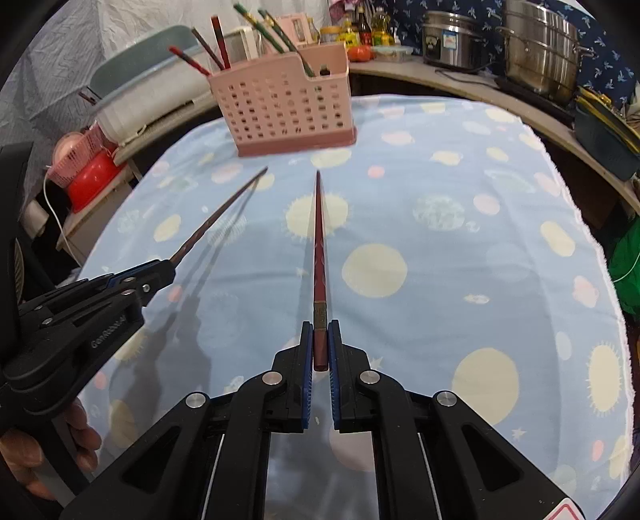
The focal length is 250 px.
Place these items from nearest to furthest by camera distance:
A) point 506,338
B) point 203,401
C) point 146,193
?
point 203,401
point 506,338
point 146,193

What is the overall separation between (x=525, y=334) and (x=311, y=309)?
0.165m

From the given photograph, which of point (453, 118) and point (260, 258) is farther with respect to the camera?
point (453, 118)

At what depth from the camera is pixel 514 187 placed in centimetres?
21.3

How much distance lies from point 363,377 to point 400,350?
0.087 metres

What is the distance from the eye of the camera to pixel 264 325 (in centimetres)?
18.0

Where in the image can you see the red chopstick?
(320, 248)

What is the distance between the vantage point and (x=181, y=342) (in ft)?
0.593

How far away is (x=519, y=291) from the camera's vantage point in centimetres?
15.0

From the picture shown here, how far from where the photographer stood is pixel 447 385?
0.423ft

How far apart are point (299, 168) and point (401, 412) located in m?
0.294

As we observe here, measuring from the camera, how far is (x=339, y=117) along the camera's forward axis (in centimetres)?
28.4

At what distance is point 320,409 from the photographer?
13.7cm

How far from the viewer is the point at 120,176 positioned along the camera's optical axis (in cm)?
53.8

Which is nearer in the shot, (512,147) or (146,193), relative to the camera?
(512,147)

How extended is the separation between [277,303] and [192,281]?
0.314ft

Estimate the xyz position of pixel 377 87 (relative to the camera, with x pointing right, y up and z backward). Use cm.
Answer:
(20.8, 68.1, -72.9)

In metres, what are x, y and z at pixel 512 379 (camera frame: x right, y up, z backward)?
(0.127, -0.074, -0.116)
